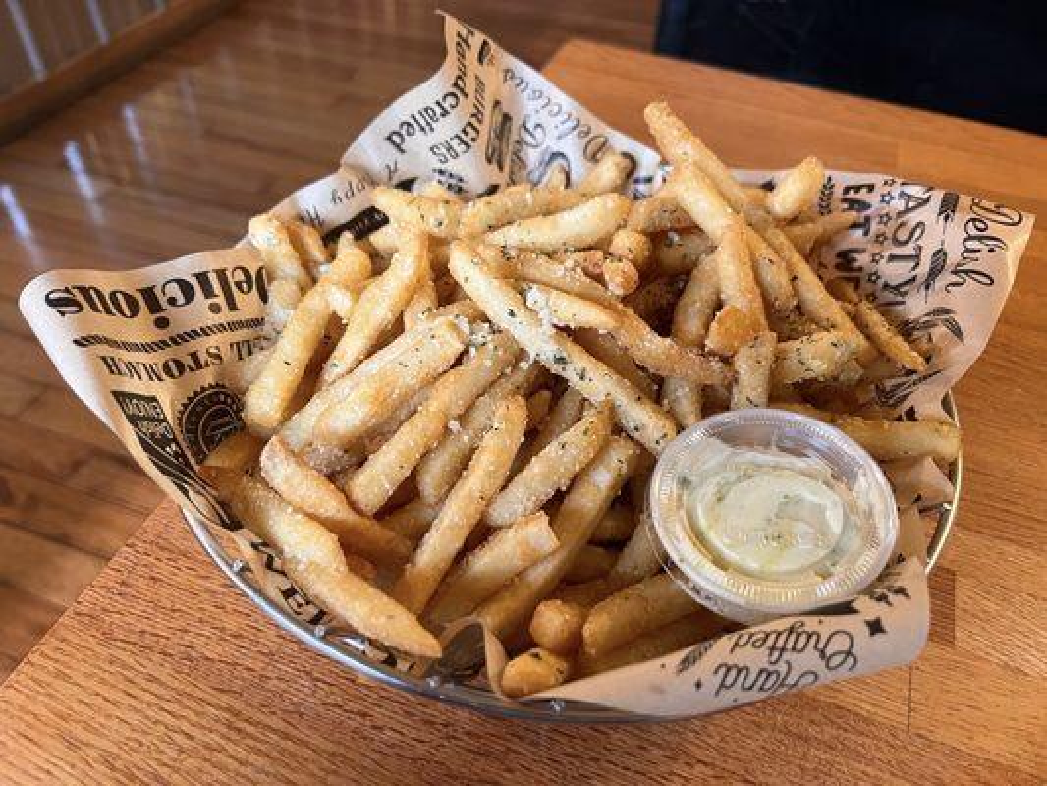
- How far off is the basket of french fries at (549, 395) from whoever took this picture?
- ~40.1 cm
- Work out how far the creamy white dipping sauce at (769, 513) is from the camera's viewpoint.
- ~36.8 cm
- Is pixel (501, 120) farther from the camera than pixel (77, 649), or is it the other way around?
- pixel (501, 120)
- Find out if the clear plastic sauce cup at (771, 513) is farther than 50 cm from the camera
- no
